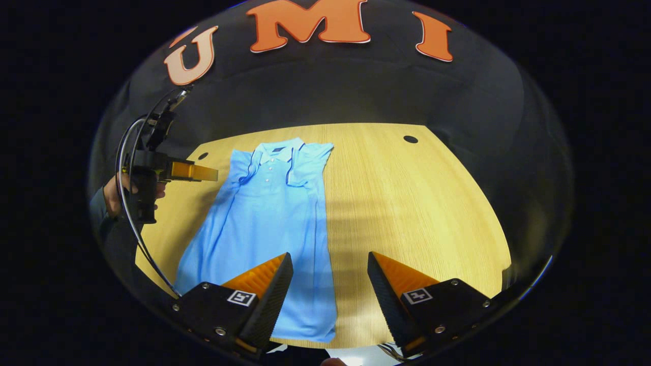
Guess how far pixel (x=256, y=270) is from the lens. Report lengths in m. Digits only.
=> 0.107
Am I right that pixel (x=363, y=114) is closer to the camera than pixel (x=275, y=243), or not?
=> nope
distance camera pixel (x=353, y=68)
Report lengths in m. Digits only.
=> 0.374
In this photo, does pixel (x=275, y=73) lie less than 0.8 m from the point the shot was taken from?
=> yep
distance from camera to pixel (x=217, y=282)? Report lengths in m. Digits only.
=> 0.202
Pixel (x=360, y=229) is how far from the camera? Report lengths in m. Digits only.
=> 0.284
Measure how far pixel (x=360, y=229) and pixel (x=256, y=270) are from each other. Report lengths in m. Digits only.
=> 0.214
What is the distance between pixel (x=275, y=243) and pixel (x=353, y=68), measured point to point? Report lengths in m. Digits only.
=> 0.571
